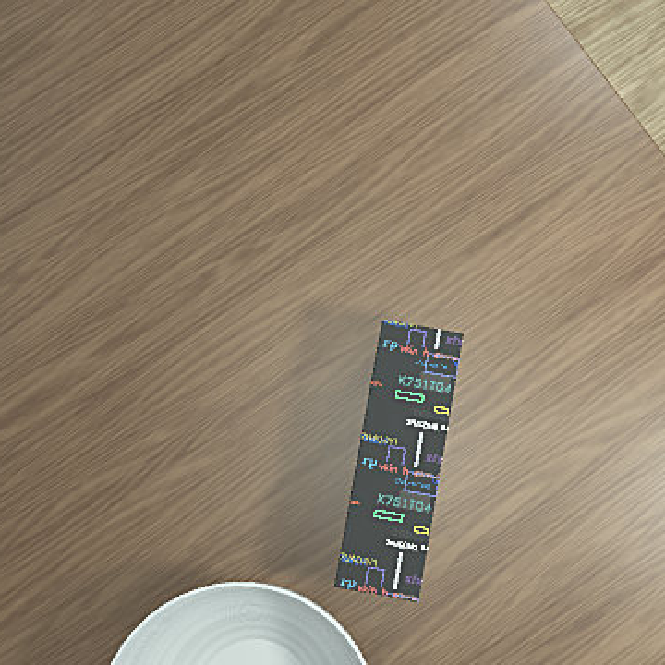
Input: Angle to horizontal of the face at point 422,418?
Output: 0 degrees
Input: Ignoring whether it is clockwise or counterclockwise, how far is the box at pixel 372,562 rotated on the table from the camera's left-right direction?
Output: 80 degrees
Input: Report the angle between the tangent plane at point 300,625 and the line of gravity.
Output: 46 degrees
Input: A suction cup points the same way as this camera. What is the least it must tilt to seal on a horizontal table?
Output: 8 degrees
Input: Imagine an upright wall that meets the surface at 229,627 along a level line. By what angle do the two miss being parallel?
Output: 52 degrees
